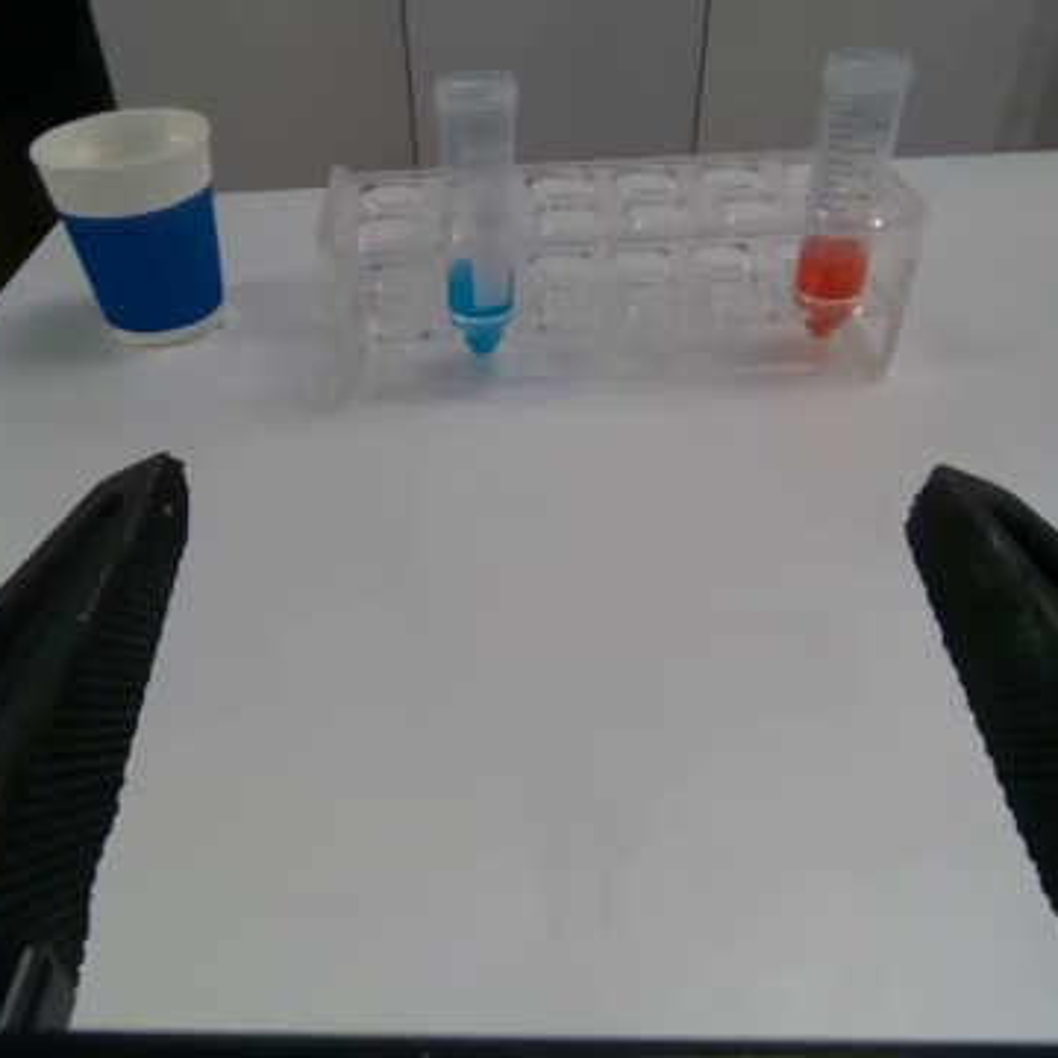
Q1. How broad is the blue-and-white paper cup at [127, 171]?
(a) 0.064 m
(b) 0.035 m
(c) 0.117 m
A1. (a)

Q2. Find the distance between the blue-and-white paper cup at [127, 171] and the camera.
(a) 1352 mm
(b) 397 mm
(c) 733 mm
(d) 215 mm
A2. (b)

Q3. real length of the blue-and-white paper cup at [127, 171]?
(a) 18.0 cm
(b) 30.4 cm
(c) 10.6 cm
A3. (c)

